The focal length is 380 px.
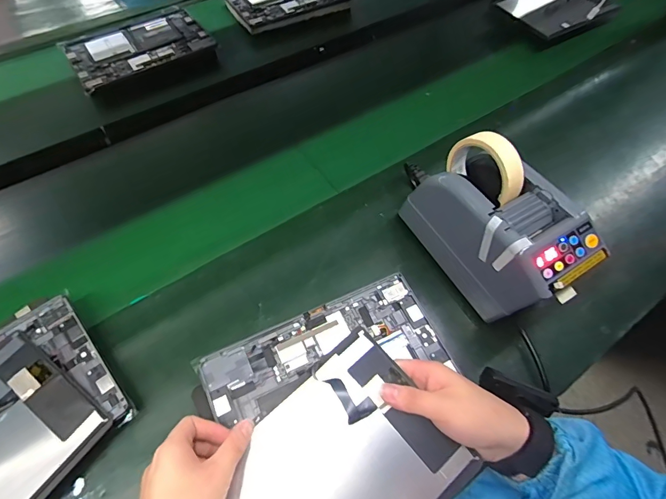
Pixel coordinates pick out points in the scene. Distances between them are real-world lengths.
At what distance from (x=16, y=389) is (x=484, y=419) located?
0.467 meters

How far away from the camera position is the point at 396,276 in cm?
46.6

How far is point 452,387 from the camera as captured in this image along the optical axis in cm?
34.5

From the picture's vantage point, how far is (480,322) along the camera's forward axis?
0.488 metres

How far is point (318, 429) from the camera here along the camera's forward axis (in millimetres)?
513

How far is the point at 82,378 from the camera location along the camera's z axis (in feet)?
1.351

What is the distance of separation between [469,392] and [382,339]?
0.118 metres

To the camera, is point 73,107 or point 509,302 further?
point 73,107

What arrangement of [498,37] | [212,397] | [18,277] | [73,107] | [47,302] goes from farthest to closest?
[498,37] → [73,107] → [18,277] → [47,302] → [212,397]

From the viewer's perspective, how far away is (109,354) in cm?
45.1

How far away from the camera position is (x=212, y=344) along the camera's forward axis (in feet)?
1.533

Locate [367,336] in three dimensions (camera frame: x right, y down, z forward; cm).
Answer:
(3.5, 8.9, 38.3)

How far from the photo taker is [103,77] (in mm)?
674

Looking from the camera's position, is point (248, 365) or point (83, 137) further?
point (83, 137)

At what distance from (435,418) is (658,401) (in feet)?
4.201

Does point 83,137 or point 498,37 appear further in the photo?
point 498,37

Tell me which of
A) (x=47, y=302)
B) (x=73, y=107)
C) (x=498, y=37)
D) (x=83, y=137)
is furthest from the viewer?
(x=498, y=37)

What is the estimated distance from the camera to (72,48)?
2.364ft

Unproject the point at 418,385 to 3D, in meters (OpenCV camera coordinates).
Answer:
(0.082, 0.130, 0.361)

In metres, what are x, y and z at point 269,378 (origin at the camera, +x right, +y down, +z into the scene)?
(-0.068, 0.139, 0.405)

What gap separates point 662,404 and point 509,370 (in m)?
1.115

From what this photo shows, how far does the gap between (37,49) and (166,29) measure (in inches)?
9.36

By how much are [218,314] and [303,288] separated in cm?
11.4
